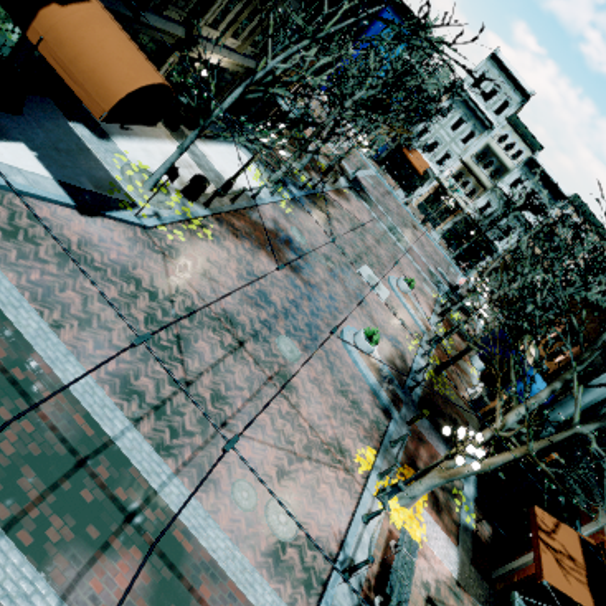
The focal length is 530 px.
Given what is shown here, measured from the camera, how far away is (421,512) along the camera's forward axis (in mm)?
16635

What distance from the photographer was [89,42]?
36.2 feet

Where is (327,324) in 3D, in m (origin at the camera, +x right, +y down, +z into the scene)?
(1.01, 0.83, 20.58)

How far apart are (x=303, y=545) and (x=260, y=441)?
2.64m

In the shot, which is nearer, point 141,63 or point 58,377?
point 58,377

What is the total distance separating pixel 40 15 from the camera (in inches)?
434

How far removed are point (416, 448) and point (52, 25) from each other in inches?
650

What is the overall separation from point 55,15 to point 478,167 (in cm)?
4390

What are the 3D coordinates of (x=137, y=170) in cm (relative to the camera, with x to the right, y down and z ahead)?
(-516, -418, 1708)

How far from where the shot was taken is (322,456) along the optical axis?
15.0m

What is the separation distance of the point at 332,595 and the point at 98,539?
18.0ft

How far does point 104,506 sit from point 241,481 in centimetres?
340

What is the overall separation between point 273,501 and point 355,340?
30.1 feet

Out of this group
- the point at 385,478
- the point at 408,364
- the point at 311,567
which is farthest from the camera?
the point at 408,364

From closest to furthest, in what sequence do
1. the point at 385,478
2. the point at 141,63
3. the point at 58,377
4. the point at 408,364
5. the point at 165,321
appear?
the point at 58,377, the point at 141,63, the point at 165,321, the point at 385,478, the point at 408,364

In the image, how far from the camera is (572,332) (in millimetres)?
25890

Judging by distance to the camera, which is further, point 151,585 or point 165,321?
point 165,321

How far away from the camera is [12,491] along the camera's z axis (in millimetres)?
8676

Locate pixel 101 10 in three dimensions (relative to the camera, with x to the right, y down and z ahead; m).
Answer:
(-4.26, -6.24, 11.53)

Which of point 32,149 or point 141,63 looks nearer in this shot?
point 141,63

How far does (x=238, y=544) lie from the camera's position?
11091mm

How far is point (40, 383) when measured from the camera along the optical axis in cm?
1019

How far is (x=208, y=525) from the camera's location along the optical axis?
35.6ft
